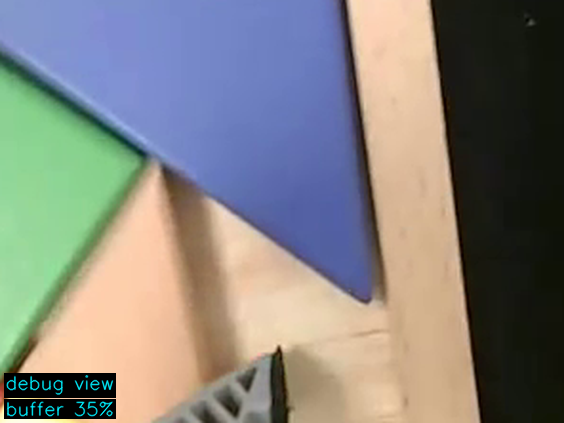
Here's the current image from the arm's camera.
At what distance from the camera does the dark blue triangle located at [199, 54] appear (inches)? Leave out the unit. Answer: 4.2
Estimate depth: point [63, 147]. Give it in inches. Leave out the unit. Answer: 4.2
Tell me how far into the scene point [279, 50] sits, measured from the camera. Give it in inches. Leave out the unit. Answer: 4.2
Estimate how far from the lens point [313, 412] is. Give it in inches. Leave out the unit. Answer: 4.7
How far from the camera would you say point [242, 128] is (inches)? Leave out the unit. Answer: 4.3
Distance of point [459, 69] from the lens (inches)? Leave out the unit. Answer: 4.2
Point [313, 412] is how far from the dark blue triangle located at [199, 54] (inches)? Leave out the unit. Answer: 2.0
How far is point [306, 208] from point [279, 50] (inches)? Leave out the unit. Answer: 0.8
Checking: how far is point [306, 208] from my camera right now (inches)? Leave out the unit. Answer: 4.4
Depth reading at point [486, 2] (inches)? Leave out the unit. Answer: 4.2
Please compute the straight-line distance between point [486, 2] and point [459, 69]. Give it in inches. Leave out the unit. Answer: 0.3
